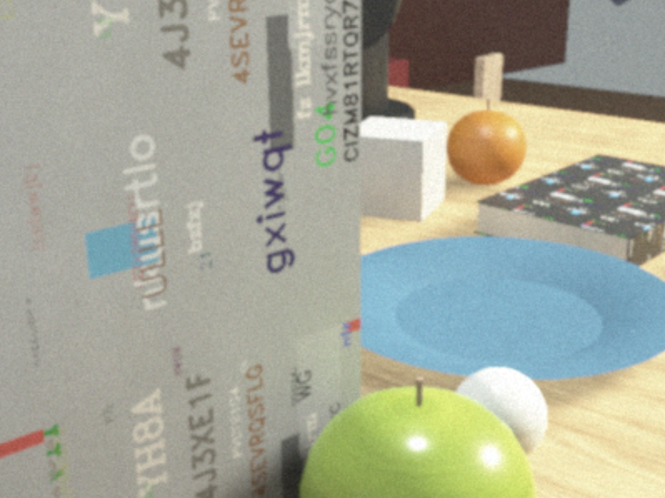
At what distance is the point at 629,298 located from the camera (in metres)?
0.593

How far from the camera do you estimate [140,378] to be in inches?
12.40

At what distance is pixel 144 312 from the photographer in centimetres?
30.9

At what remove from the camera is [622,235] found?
2.157 feet

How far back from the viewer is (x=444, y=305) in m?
0.603

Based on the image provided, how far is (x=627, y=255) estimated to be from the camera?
0.657m

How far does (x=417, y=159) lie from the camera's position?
748 millimetres

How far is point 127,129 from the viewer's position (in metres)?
0.289
